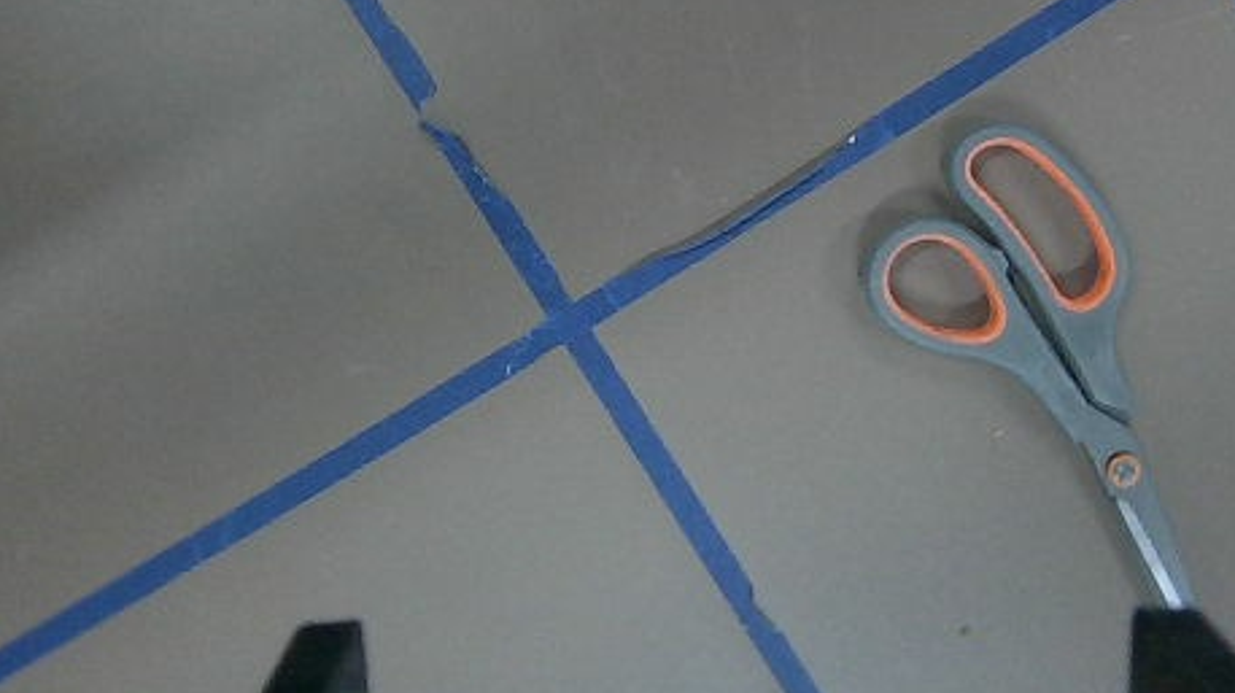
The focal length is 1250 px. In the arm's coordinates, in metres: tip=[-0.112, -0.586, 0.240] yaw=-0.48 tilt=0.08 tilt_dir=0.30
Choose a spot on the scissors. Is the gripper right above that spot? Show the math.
Scissors: pixel (1047, 330)
Where the gripper would land: (647, 334)
Offset right in the picture ≈ 0.127 m
Offset up in the picture ≈ -0.002 m
Picture right, in the arm's axes = (cos(yaw), sin(yaw)) = (cos(-0.48), sin(-0.48)) = (0.887, -0.462)
Picture up, in the arm's axes = (-sin(yaw), cos(yaw)) = (0.462, 0.887)
Move = offset right * picture right + offset up * picture up = 0.127 * (0.887, -0.462) + (-0.002) * (0.462, 0.887) = (0.112, -0.060) m
Target = tip + move = (-0.112, -0.586) + (0.112, -0.060) = (0.000, -0.646) m
Length of the move = sqrt(0.112^2 + (-0.060)^2) = 0.127 m
Lined up (within 0.02 m)? 0.127 >= 0.02, so no
